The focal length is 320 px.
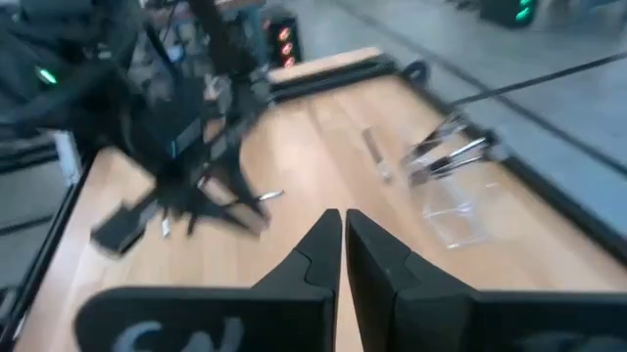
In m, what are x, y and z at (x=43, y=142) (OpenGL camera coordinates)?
(-0.529, 0.060, -0.613)

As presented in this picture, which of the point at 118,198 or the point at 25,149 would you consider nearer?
the point at 118,198

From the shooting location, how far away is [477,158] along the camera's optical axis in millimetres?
381

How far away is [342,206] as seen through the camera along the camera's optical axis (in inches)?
17.76

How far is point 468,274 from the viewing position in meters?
0.353

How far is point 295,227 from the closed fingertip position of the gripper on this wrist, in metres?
0.332

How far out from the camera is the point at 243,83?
0.304 meters

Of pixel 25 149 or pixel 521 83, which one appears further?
pixel 521 83

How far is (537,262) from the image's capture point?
0.353 meters

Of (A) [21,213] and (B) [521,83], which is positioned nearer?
(A) [21,213]

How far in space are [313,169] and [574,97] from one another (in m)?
2.226

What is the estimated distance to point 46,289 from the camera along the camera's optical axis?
41.0 centimetres

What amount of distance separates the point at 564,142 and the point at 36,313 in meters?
2.154

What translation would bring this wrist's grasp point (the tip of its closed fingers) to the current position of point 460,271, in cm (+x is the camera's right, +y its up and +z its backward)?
(15.8, -9.4, -24.8)

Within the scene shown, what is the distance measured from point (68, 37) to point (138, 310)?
246mm

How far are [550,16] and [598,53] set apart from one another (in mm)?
798

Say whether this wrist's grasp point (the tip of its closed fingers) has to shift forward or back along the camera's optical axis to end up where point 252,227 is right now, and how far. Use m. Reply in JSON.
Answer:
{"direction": "forward", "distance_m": 0.180}

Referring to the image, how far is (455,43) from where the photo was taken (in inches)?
106.00

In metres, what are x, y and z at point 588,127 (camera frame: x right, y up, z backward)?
(1.533, 0.251, -1.732)

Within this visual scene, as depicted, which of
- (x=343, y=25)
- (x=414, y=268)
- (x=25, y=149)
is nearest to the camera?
(x=414, y=268)

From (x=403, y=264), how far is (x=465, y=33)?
3319mm

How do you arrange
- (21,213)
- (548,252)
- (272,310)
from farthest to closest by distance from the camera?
(21,213), (548,252), (272,310)

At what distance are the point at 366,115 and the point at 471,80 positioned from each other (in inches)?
78.96

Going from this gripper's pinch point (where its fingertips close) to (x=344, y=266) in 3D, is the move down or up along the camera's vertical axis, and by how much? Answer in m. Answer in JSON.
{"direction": "down", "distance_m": 0.094}

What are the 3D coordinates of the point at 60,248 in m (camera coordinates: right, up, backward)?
(-0.372, -0.113, -0.460)

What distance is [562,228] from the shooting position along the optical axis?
382 millimetres

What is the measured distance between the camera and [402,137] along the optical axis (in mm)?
552
